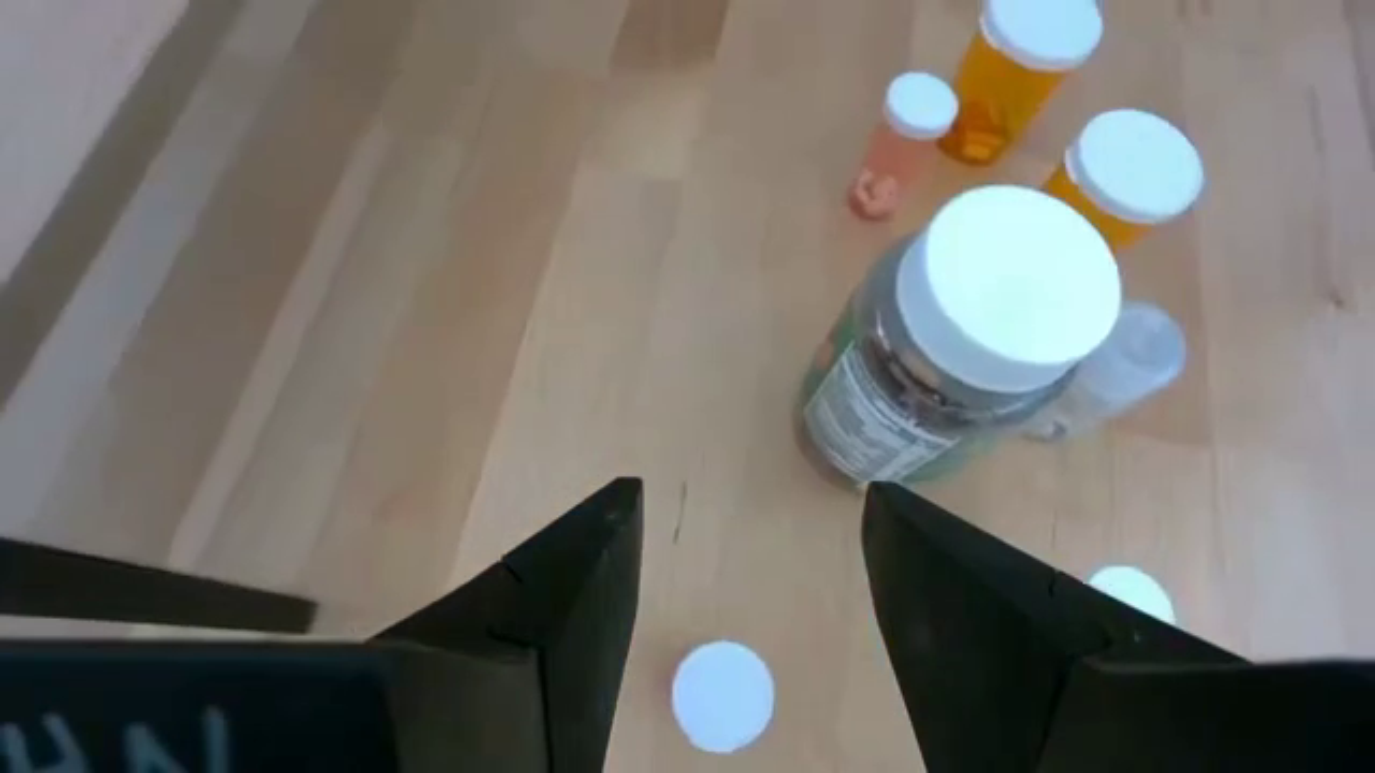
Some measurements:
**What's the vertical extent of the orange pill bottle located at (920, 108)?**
6.1 cm

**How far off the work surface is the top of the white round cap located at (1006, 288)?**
11.5 cm

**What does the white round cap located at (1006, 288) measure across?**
5.2 cm

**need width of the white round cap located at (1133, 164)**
4.6 cm

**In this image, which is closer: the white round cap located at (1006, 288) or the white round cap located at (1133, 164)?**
The white round cap located at (1006, 288)

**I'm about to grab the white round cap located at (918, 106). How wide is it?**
2.6 cm

